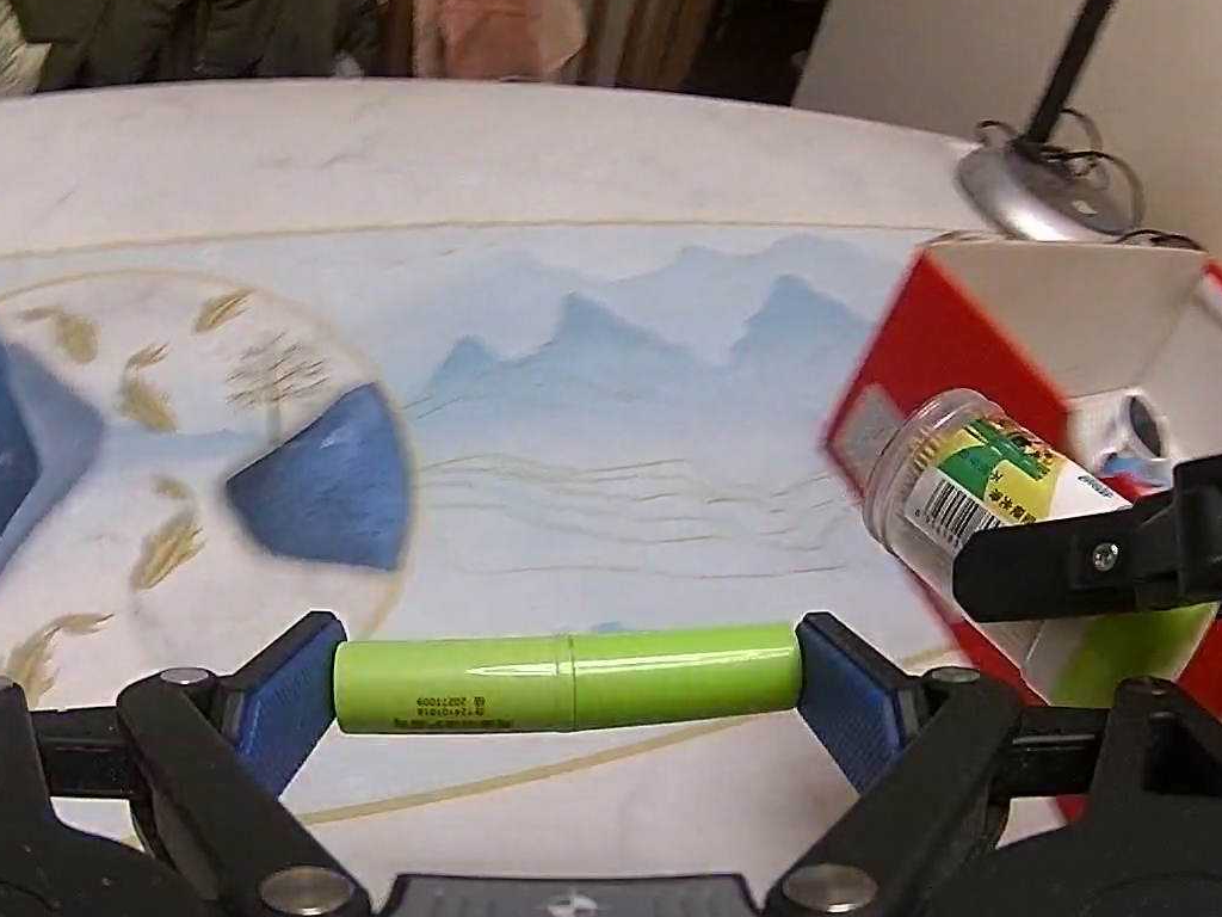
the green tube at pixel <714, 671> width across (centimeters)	1.5
